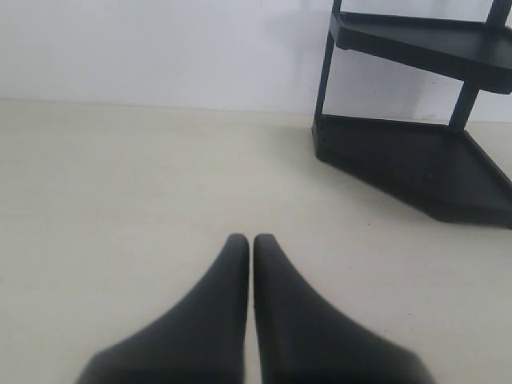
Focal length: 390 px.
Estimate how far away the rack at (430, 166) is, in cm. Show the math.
Actual size ≈ 25.3 cm
Edge pixels: (412, 18), (412, 204)
Apparent size = 204 - 18 = 186 px
Distance = focal length · actual size / apparent size = 390 · 25.3 / 186 = 53.0 cm
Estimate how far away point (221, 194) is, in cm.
47.4
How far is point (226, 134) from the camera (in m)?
0.61
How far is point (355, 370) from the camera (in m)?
0.05
